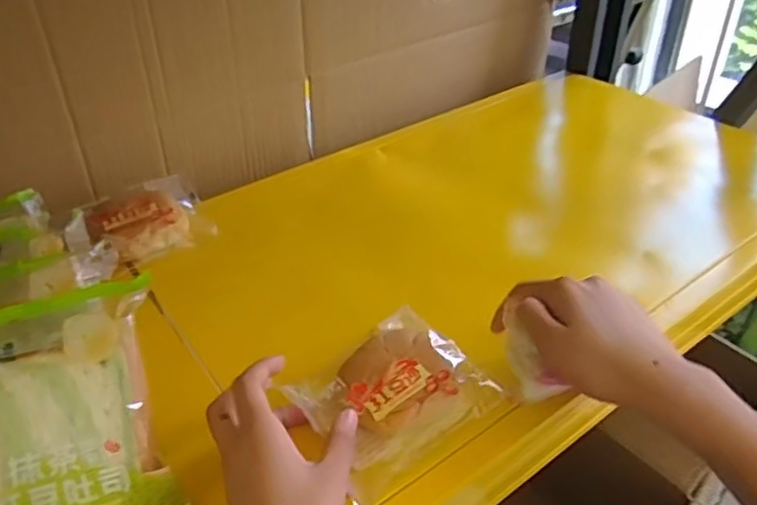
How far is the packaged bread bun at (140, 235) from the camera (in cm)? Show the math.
Opposite edges: (69, 255), (199, 206)
Real size ≈ 12.8 cm
Size in pixels = √((199 − 69)² + (255 − 206)²) = 139 px
Focal length ≈ 630 px
Depth = focal length × real size / size in pixels = 630 × 12.8 / 139 = 58.0 cm
